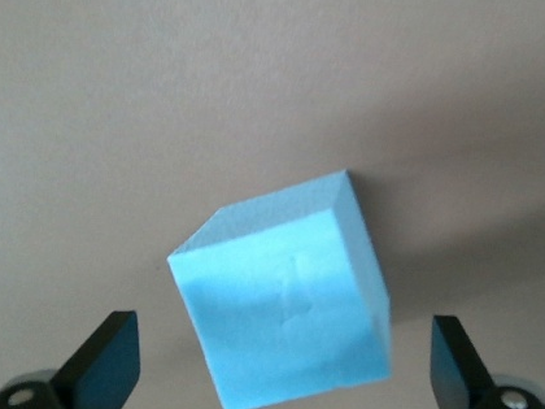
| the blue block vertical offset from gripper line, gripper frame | 20 millimetres up |
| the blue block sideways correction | 2 millimetres to the left |
